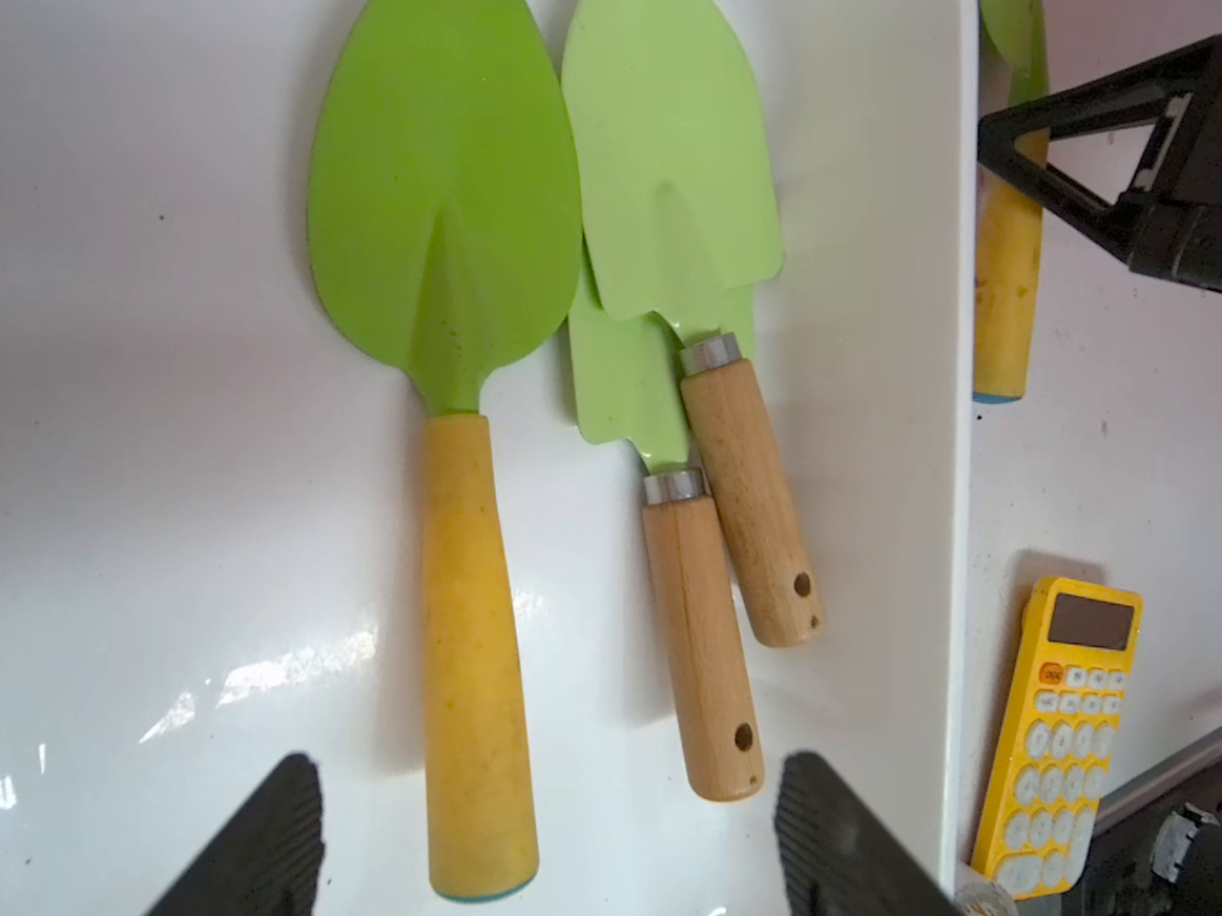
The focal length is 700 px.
Carrying the calculator at (1080,622) to the shovel at (442,184) means a horizontal move to the left in the frame.
toward the yellow handle at (477,744), the camera-relative depth direction for the calculator at (1080,622): closer
Taking the calculator at (1080,622) as reference, the yellow handle at (477,744) appears on the left side in the photo.
The shovel at (442,184) is the target; the vertical direction the calculator at (1080,622) needs to travel in the image is up.
toward the calculator at (1080,622), the camera-relative depth direction for the shovel at (442,184): farther
Vertical direction of the shovel at (442,184) from the yellow handle at (477,744) in the frame: up
